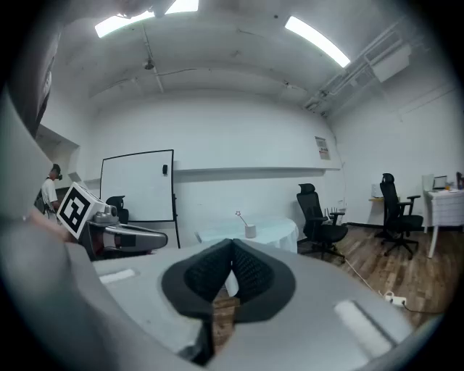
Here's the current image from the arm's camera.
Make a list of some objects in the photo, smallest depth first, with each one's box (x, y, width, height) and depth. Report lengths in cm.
white desk: [196, 216, 103, 80], 81.1 cm
black office chair: [297, 183, 51, 79], 115.2 cm
whiteboard: [100, 150, 74, 72], 118.9 cm

